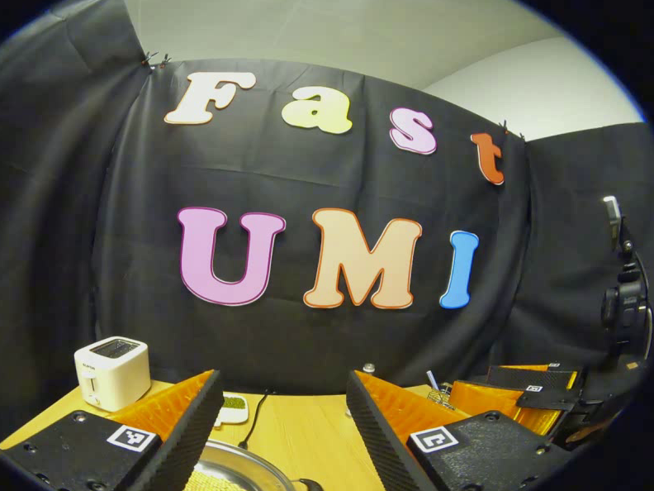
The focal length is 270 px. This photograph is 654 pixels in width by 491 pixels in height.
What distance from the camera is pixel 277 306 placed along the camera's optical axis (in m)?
0.69

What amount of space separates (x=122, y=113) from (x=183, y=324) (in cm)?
86.8

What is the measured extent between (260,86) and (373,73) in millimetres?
1198

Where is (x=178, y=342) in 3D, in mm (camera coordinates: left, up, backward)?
(417, -316, -623)

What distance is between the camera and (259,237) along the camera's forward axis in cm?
70.1

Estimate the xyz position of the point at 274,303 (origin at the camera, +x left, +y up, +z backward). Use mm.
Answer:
(141, -180, -693)

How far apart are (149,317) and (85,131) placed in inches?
27.82

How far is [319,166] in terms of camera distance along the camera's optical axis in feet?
2.46

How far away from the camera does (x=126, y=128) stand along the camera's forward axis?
2.070 feet

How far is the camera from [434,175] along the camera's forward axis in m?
0.84

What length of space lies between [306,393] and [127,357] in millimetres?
522

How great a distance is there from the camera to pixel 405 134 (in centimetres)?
84.2

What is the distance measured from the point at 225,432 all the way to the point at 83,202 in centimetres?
82.6

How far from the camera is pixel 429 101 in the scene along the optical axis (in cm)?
91.2

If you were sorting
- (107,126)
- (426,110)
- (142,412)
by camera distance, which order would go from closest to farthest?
(142,412) < (107,126) < (426,110)

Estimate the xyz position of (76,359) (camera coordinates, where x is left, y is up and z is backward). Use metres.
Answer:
(0.501, -0.260, -0.302)

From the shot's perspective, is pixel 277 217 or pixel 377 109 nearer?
pixel 277 217

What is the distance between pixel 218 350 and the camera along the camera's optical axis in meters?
0.65

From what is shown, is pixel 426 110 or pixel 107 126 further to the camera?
pixel 426 110

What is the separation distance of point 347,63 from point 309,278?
1.61m

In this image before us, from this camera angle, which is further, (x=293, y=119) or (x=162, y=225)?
(x=293, y=119)

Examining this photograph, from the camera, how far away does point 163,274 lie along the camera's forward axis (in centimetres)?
63.8

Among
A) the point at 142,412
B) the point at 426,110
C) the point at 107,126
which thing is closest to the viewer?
the point at 142,412
